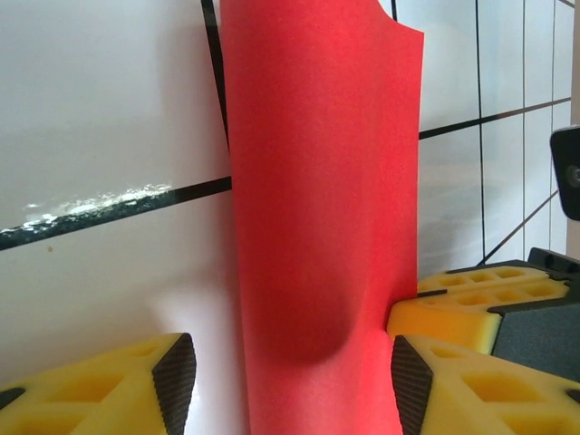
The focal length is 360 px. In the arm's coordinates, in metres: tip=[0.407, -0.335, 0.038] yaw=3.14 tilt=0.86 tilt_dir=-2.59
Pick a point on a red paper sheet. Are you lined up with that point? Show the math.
Red paper sheet: at (323, 74)
Where the gripper would land if it went straight down: (274, 342)
Offset right in the picture ≈ 0.000 m
Offset up in the picture ≈ 0.069 m
Picture right, in the arm's axes = (cos(yaw), sin(yaw)) = (cos(3.14), sin(3.14)) = (-1.000, 0.002)
Picture up, in the arm's axes = (-sin(yaw), cos(yaw)) = (-0.002, -1.000)
Move = offset right × picture right + offset up × picture up = 0.000 × (-1.000, 0.002) + 0.069 × (-0.002, -1.000) = (0.000, -0.069) m
New position = tip + move = (0.407, -0.335) + (0.000, -0.069) = (0.407, -0.404) m
Distance to move = √(0.000² + (-0.069)²) = 0.069 m
Lined up (within 0.02 m)? 0.069 ≥ 0.02, so no
